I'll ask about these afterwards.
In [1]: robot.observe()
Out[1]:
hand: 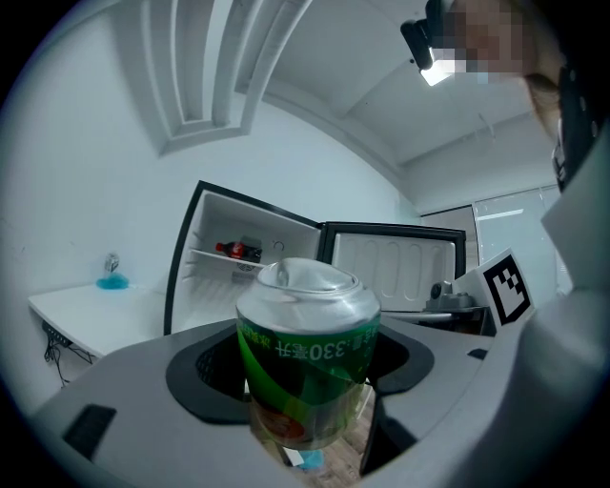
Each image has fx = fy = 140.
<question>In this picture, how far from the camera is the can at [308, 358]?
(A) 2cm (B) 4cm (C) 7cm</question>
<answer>C</answer>
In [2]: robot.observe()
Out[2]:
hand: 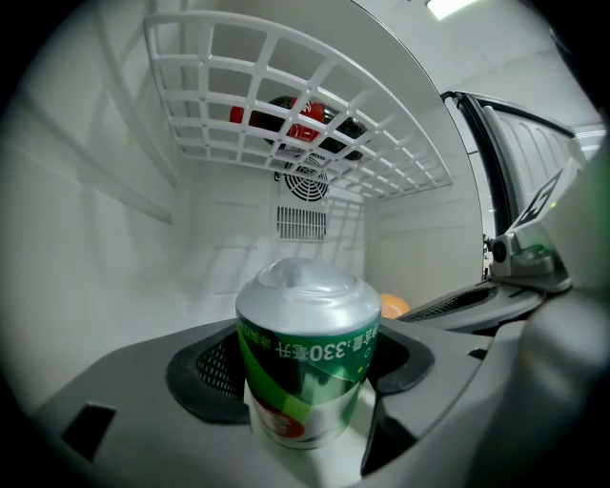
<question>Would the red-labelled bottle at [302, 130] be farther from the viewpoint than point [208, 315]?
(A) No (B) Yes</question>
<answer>A</answer>
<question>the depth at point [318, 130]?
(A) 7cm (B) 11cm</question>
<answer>B</answer>
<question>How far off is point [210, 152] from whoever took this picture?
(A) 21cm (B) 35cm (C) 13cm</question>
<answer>C</answer>
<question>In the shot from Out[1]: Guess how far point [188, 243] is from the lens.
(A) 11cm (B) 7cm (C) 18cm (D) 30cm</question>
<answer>D</answer>
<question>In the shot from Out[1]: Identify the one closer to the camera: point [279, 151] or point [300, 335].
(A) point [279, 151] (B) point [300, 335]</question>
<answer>B</answer>
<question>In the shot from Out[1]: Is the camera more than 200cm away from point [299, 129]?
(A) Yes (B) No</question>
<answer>B</answer>
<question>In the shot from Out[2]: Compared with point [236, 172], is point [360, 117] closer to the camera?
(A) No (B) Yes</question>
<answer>B</answer>
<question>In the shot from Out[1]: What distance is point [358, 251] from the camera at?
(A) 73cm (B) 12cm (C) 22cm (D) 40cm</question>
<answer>D</answer>
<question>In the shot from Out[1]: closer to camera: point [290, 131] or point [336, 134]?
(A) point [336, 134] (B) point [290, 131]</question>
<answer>B</answer>
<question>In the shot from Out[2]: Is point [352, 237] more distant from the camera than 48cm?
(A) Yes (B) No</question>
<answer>B</answer>
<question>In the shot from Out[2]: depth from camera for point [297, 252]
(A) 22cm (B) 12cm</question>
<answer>A</answer>
